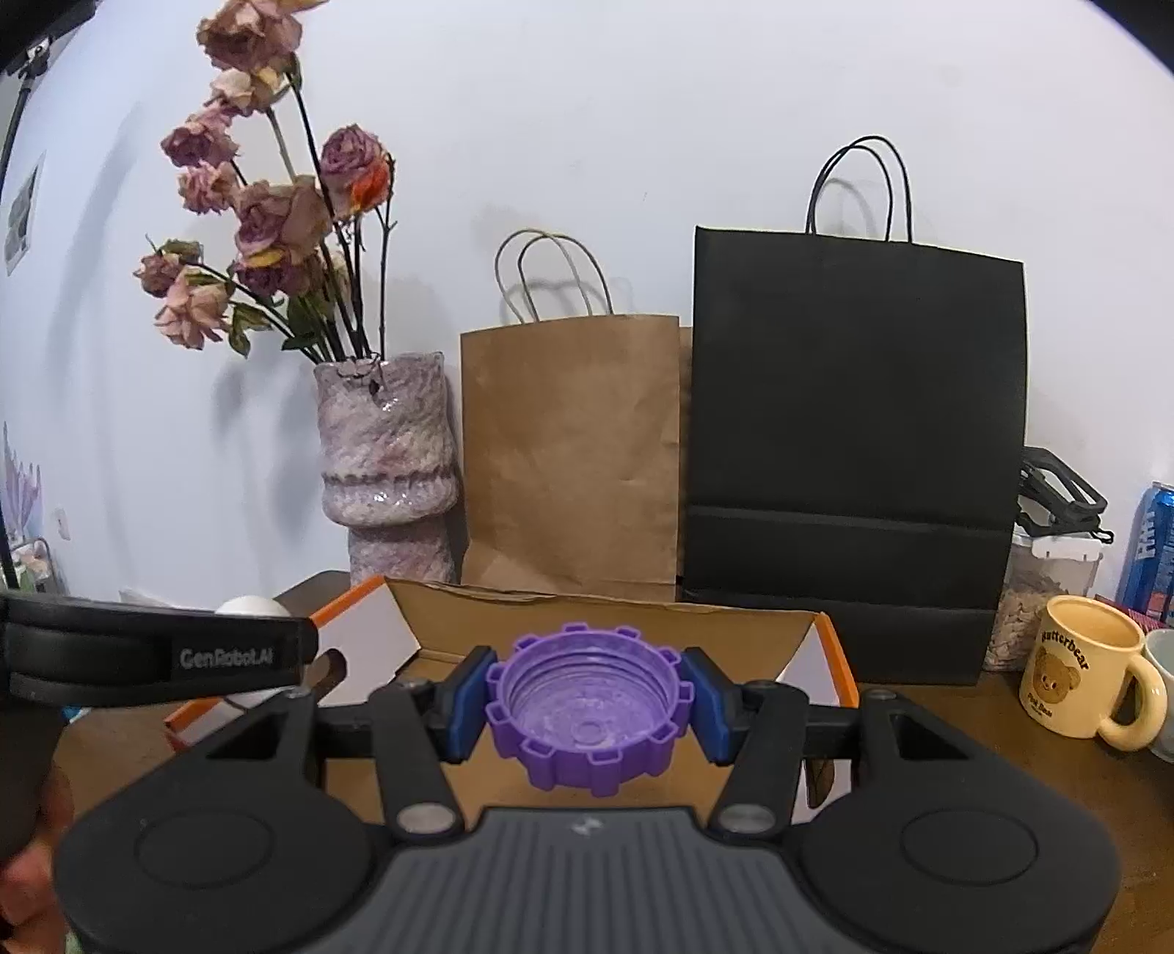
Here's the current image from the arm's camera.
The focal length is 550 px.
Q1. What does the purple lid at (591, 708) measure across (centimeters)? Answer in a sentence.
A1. Edge to edge, the purple lid at (591, 708) spans 4.7 centimeters.

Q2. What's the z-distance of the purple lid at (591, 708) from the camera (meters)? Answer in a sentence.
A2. In this image, the depth of the purple lid at (591, 708) is roughly 0.128 meters.

